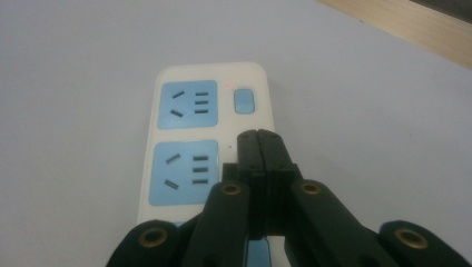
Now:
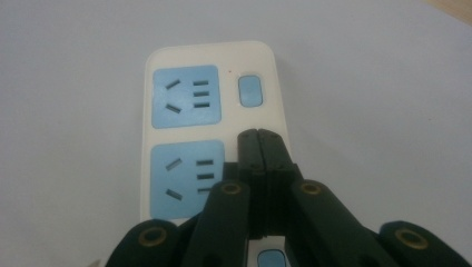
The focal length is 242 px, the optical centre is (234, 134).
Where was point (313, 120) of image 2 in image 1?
[303, 133]
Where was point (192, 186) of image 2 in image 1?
[187, 177]
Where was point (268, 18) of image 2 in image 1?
[265, 49]
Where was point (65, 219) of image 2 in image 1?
[70, 213]
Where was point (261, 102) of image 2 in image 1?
[253, 110]
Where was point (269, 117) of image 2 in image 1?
[260, 122]
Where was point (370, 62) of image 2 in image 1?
[354, 85]
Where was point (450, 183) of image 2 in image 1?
[435, 191]
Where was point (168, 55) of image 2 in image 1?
[176, 72]
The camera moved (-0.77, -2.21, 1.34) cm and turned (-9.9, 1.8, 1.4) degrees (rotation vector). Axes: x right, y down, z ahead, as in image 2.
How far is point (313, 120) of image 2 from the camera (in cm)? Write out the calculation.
In image 1: (303, 133)
Lens distortion: small
Corrected for the turn = (303, 133) rotated by (9.9, -1.8, -1.4) degrees = (295, 89)
Shift in y = 89 - 120 = -31 px
Pixels from centre = 89 - 134 = -45 px
Depth = (focal length × move down - pixels from centre × move ahead) / shift = (242 × (-2.21) - (-45) × 1.34) / (-31) = (-534.82 - (-60.3)) / (-31) = -474.52 / (-31) = 15.3 cm
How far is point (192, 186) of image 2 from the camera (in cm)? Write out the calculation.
In image 1: (187, 177)
Lens distortion: small
Corrected for the turn = (187, 177) rotated by (9.9, -1.8, -1.4) degrees = (180, 136)
Shift in y = 136 - 186 = -50 px
Pixels from centre = 136 - 134 = 2 px
Depth = (focal length × move down - pixels from centre × move ahead) / shift = (242 × (-2.21) - 2 × 1.34) / (-50) = (-534.82 - 2.68) / (-50) = -537.5 / (-50) = 10.8 cm
